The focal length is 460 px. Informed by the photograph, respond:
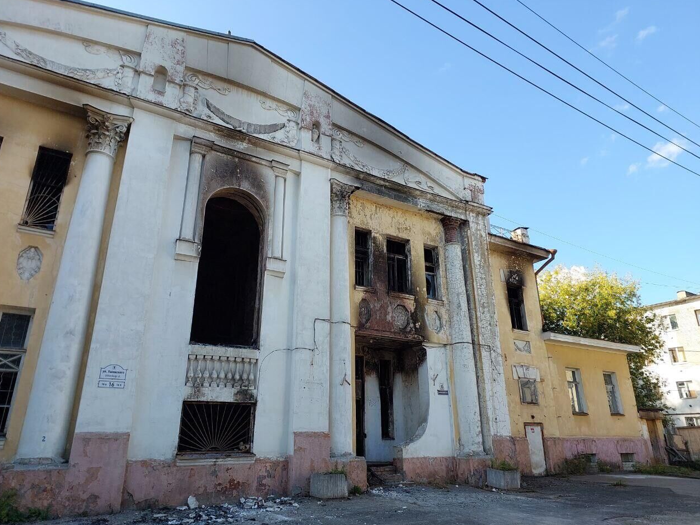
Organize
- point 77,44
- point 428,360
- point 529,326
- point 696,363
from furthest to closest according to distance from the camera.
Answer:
point 696,363 > point 529,326 > point 428,360 > point 77,44

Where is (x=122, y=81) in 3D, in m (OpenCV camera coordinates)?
(-4.73, -3.76, 9.47)

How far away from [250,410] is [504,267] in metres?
10.6

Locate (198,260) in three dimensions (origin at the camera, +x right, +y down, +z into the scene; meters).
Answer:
(-3.11, -0.05, 9.35)

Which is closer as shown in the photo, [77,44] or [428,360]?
[77,44]

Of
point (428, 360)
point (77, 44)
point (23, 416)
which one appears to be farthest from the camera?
point (428, 360)

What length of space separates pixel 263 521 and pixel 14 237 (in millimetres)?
6510

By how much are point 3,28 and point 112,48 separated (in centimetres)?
186

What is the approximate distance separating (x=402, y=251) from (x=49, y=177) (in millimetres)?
8816

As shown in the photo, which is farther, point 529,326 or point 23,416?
point 529,326

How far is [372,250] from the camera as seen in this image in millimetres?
12494

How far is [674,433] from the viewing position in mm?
21828

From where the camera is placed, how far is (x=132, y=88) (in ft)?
31.2

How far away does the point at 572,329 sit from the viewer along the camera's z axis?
78.0 ft

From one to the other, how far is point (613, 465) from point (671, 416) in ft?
63.4

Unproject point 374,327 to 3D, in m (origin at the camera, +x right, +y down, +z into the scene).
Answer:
(0.64, 1.66, 11.71)

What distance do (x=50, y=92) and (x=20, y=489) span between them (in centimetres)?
702

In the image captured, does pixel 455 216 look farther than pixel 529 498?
Yes

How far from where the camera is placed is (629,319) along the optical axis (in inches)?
918

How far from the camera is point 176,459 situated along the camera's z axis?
8.09 metres

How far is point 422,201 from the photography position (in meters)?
13.7

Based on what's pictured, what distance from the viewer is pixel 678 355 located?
33.0 meters

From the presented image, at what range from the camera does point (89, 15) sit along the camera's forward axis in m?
9.44
